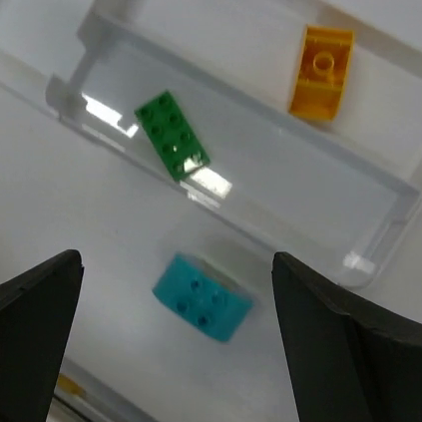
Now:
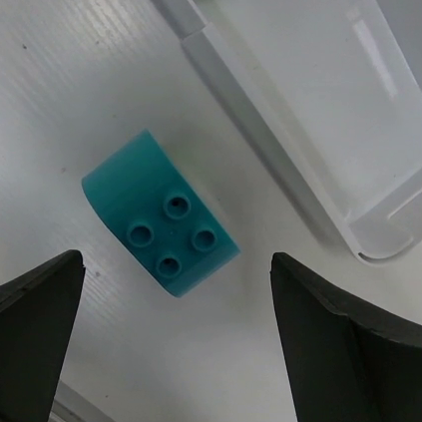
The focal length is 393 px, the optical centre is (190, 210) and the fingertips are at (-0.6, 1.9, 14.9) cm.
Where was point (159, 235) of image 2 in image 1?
[193, 305]
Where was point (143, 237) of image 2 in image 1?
[184, 308]
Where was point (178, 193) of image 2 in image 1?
[194, 278]
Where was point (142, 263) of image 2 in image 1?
[190, 324]
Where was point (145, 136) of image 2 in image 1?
[177, 254]
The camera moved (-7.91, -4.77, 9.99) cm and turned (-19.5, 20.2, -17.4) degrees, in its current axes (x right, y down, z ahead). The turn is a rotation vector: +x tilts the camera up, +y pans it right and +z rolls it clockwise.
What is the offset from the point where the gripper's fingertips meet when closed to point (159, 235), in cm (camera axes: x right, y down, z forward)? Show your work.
Same point in image 1: (193, 305)
Lens distortion: small
With the camera's turn undone = (193, 305) rotated by (19.5, -20.2, 17.4) degrees = (41, 146)
Parallax in x = 41 − 159 = -118 px
Pixels from centre = 41 − 190 = -149 px
Depth = (focal length × move right − pixels from centre × move ahead) / parallax = (393 × (-7.91) − (-149) × 9.99) / (-118) = (-3108.63 − (-1488.51)) / (-118) = -1620.12 / (-118) = 13.7 cm
Right of the camera = (x − centre x) × depth / focal length = (159 − 190) × 13.7 / 393 = -1.1 cm
Down from the camera = (y − centre y) × depth / focal length = (235 − 210) × 13.7 / 393 = 0.9 cm
Offset = (right, down, depth) − fingertips = (-1.1, 0.9, 13.7) − (-0.6, 1.9, 14.9) = (-0.5, -1.0, -1.2) cm
If I closed now, would that point be between the fingertips? maybe
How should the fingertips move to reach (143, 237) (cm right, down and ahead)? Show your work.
Same point in image 1: (184, 308)
Lens distortion: small
With the camera's turn undone = (184, 308) rotated by (19.5, -20.2, 17.4) degrees = (31, 146)
Parallax in x = 31 − 143 = -112 px
Pixels from centre = 31 − 190 = -159 px
Depth = (focal length × move right − pixels from centre × move ahead) / parallax = (393 × (-7.91) − (-159) × 9.99) / (-112) = (-3108.63 − (-1588.41)) / (-112) = -1520.22 / (-112) = 13.6 cm
Right of the camera = (x − centre x) × depth / focal length = (143 − 190) × 13.6 / 393 = -1.6 cm
Down from the camera = (y − centre y) × depth / focal length = (237 − 210) × 13.6 / 393 = 0.9 cm
Offset = (right, down, depth) − fingertips = (-1.6, 0.9, 13.6) − (-0.6, 1.9, 14.9) = (-1.0, -1.0, -1.3) cm
If I closed now, would that point be between the fingertips? maybe
